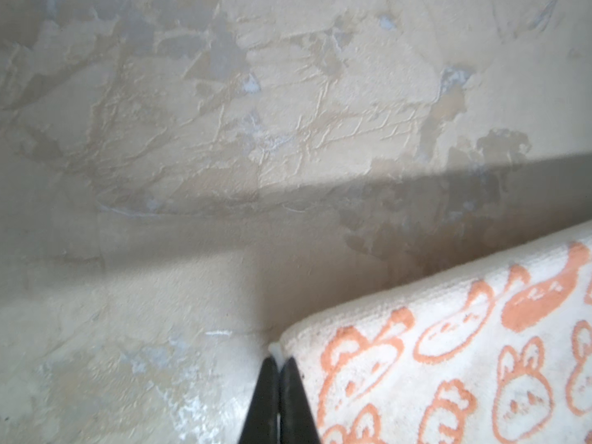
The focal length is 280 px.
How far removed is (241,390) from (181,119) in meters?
0.13

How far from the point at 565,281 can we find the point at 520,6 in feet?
0.50

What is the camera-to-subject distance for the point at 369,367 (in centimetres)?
14.3

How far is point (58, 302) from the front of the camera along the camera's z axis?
0.383 feet

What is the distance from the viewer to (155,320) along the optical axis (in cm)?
12.8

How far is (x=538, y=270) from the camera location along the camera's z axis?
0.16 meters

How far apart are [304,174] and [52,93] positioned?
113 millimetres

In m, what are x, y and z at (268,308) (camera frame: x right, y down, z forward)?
(-0.014, 0.041, 0.142)

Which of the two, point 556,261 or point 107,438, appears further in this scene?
point 556,261

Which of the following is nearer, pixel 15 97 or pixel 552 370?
pixel 15 97

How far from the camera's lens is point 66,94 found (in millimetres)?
110

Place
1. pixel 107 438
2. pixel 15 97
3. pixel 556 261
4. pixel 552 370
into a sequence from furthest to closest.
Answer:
pixel 552 370, pixel 556 261, pixel 107 438, pixel 15 97

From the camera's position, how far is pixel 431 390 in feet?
0.54

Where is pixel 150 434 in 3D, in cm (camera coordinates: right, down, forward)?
(-7.1, 9.7, 13.3)

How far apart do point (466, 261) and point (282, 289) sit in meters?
0.11

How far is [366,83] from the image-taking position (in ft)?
0.47

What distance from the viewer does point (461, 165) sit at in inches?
6.40

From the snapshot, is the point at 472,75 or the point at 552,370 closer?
the point at 472,75

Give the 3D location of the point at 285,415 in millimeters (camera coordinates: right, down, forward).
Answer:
(-3, 44, 68)

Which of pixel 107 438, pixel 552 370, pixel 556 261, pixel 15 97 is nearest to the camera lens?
pixel 15 97

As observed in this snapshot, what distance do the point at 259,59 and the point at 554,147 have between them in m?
0.19

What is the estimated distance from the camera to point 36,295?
0.375ft

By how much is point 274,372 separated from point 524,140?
0.629ft
